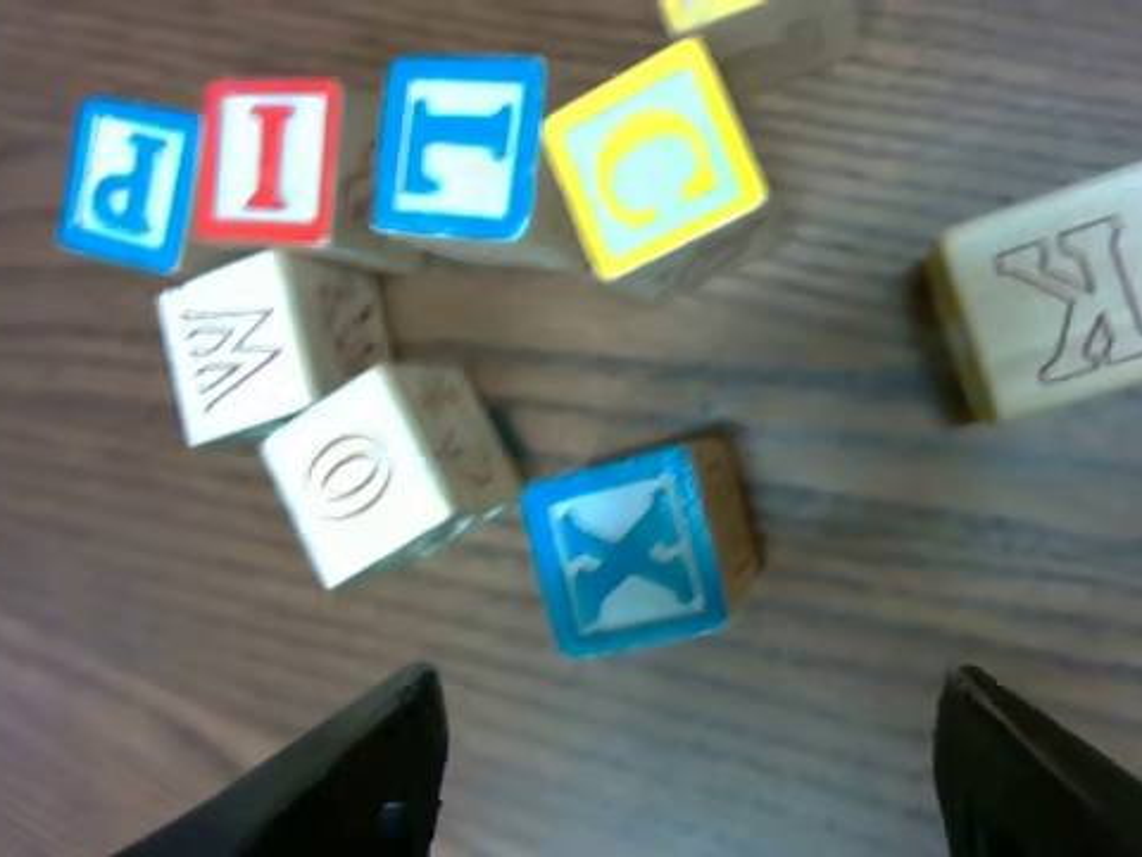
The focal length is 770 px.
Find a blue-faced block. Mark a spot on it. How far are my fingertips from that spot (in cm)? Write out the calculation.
Where the fingertips would meet: pixel (683, 709), depth ≈ 9.5 cm
Blue-faced block: pixel (648, 560), depth ≈ 12.2 cm
Ahead = object depth − fingertip depth = 12.2 − 9.5 = 2.7 cm
Right of the fingertips ≈ -0.6 cm
Down from the fingertips ≈ -1.4 cm
Distance = √(ahead² + right² + down²) = √(2.7² + (-0.6)² + (-1.4)²) = 3.1 cm
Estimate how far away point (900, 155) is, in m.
0.14
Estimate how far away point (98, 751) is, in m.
0.19
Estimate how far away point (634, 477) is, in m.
0.12
